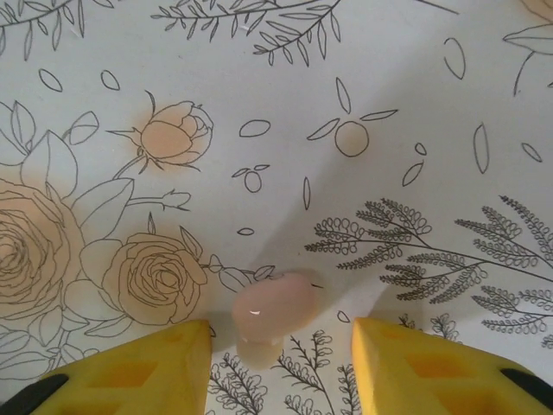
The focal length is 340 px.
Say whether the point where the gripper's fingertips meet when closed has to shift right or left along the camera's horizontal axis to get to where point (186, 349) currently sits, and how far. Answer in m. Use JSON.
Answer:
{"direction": "left", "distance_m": 0.021}

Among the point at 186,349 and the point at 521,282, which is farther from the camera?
the point at 521,282

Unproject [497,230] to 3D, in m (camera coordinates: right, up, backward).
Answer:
(0.060, -0.006, -0.092)

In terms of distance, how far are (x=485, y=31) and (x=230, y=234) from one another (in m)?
0.086

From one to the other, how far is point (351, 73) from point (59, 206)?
0.282 ft

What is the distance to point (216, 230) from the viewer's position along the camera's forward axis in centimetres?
9.2

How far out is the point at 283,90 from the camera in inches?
3.47

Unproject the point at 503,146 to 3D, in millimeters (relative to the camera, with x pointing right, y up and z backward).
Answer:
(60, 16, -90)

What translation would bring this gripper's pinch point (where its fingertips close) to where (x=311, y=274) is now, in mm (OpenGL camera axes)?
(8, 17, 0)

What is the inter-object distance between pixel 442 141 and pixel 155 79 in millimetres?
78

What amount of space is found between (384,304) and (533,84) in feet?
0.233

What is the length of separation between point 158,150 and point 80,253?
36 mm

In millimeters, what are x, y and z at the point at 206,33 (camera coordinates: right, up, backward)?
(-19, 45, -87)

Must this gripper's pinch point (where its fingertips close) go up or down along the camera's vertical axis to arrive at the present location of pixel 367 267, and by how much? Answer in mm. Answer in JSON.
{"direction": "up", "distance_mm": 19}

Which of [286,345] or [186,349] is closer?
[186,349]

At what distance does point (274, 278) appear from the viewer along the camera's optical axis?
93 millimetres

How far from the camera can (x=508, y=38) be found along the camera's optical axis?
8.7 centimetres

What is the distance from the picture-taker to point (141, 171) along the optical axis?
90 mm

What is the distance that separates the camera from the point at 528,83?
0.088 metres

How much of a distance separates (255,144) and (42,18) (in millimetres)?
63

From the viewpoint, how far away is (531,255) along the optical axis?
92 millimetres

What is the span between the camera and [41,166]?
3.53 inches

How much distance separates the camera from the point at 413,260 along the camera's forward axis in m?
0.093

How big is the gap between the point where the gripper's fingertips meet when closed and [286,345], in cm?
0.4
